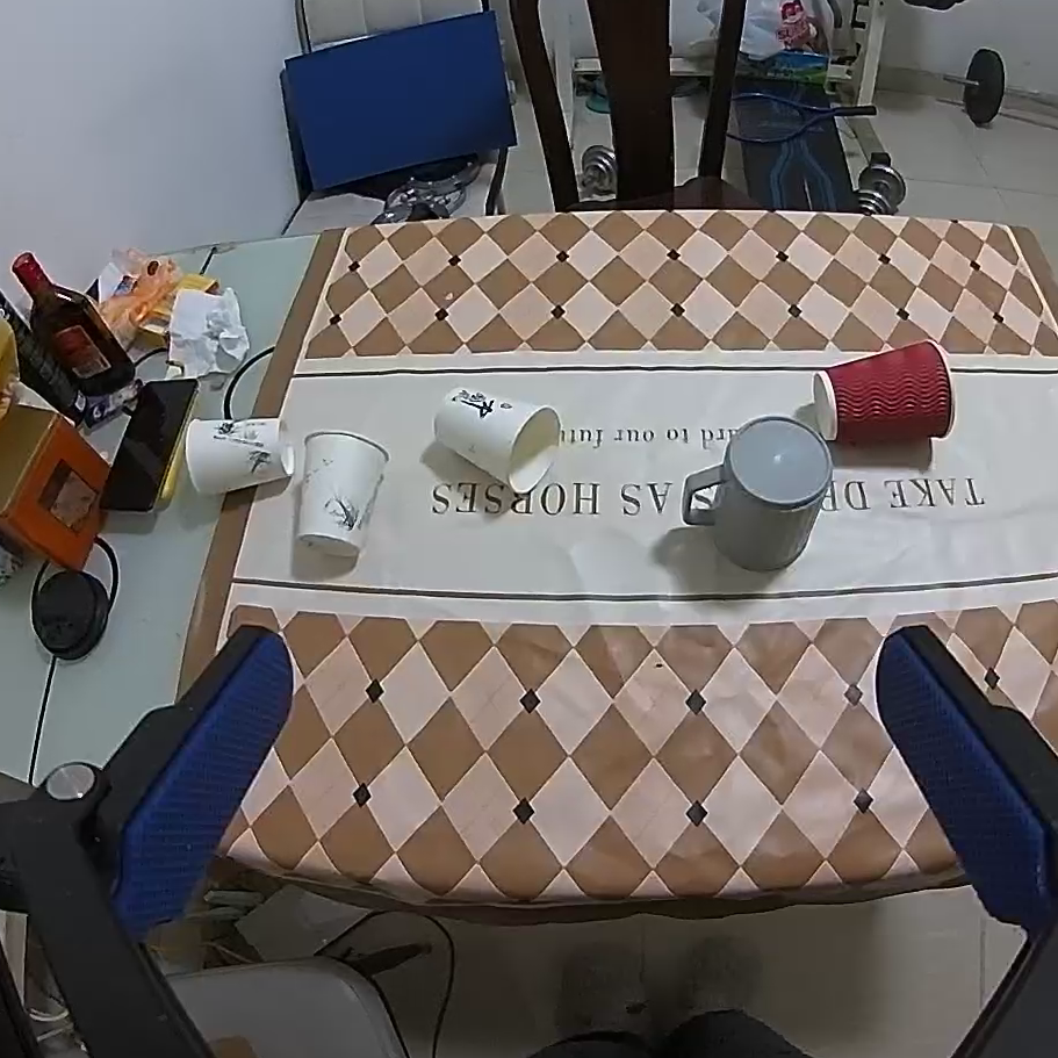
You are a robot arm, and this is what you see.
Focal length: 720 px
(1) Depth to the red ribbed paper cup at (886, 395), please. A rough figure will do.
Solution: 55 cm.
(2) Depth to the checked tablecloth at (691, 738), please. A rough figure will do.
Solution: 47 cm.
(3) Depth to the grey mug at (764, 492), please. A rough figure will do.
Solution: 47 cm.
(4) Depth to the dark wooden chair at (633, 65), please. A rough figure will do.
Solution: 113 cm.
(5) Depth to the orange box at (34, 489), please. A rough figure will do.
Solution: 50 cm.
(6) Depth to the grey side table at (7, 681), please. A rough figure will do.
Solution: 49 cm.
